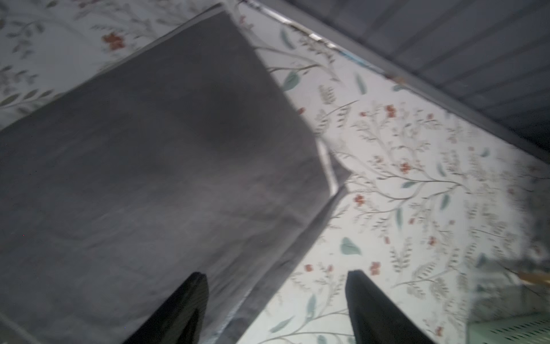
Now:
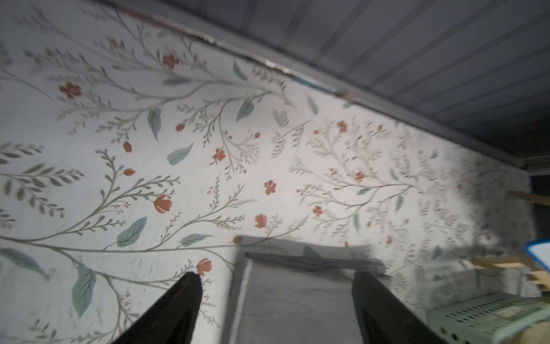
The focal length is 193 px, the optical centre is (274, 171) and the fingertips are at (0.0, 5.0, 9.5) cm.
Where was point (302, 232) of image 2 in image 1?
[342, 221]
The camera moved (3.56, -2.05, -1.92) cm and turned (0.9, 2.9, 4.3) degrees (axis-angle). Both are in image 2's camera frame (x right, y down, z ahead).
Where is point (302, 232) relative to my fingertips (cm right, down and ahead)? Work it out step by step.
Same point in image 1: (342, 221)
Lens distortion: small
Corrected for the turn = (342, 221) rotated by (-0.9, -2.9, -4.3) degrees = (335, 219)
Parallax in x = 335 − 302 = 33 px
Pixels from centre = 335 − 274 = 61 px
Depth = (focal length × move right − pixels from centre × move ahead) ÷ parallax = (193 × 3.56 − 61 × (-1.92)) ÷ 33 = (687.08 − (-117.12)) ÷ 33 = 804.2 ÷ 33 = 24.4 cm
Right of the camera ≈ 3.6 cm
Down from the camera ≈ 7.2 cm
Offset = (right, down, depth) − fingertips = (3.6, 7.2, 24.4) − (0.0, 5.0, 9.5) = (3.6, 2.2, 14.9) cm
Would closing now pinch that exact spot? no
